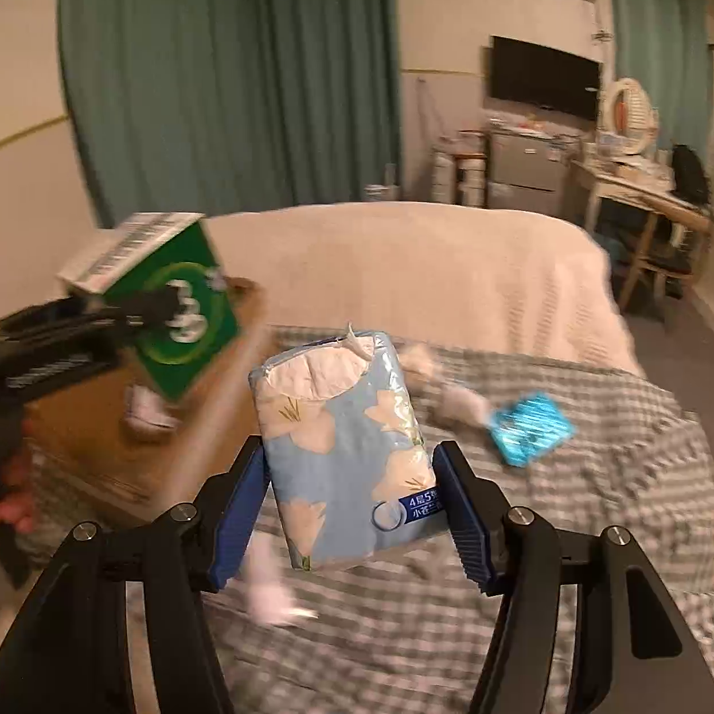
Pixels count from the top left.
Suppose the shiny blue blister pack at 531,428 were placed in the light blue flowered tissue pack at 342,445's spot. Would it appear larger in the camera image than it does now?

Yes.

To bring the camera into contact with one of the light blue flowered tissue pack at 342,445 or the shiny blue blister pack at 531,428, which needs more travel?

The shiny blue blister pack.

Moving a pointer rightward across the image, is the light blue flowered tissue pack at 342,445 reached after the shiny blue blister pack at 531,428?

No.

Suppose the light blue flowered tissue pack at 342,445 stays put and the shiny blue blister pack at 531,428 gets nudged away from it. Seen from the camera, does the shiny blue blister pack at 531,428 slide left or right?

Right.

If the robot turned its wrist camera as little as possible so that the checked cloth at 625,475 ended up dead centre, would it turn right or left?

Right.

Suppose the image were accidentally flipped left-to-right. On which side of centre would the checked cloth at 625,475 then be, right or left?

Left.

